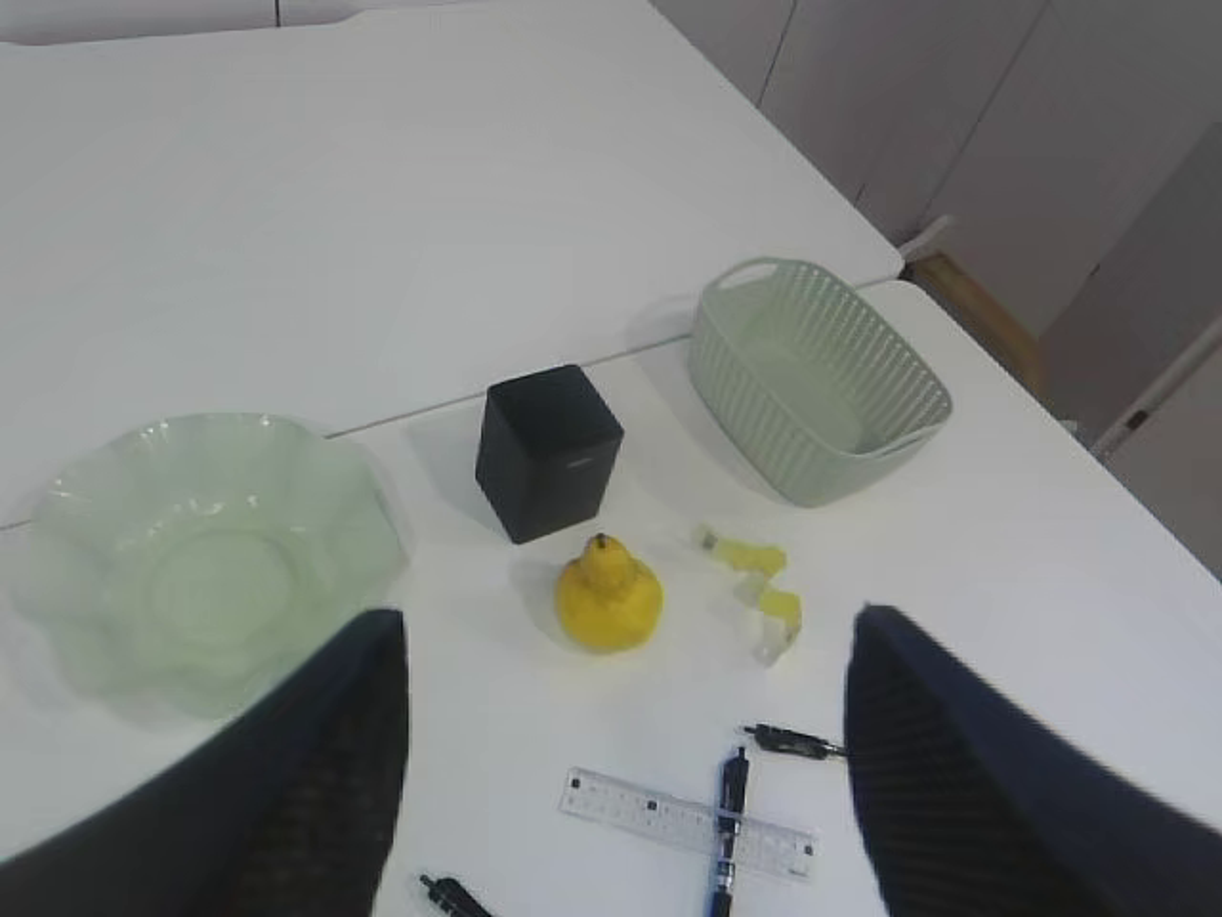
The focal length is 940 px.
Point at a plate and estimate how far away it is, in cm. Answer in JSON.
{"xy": [201, 553], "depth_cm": 64.3}
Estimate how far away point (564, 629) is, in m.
0.662
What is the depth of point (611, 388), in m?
0.826
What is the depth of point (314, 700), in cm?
9.3
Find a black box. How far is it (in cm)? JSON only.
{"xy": [548, 440], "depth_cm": 64.0}
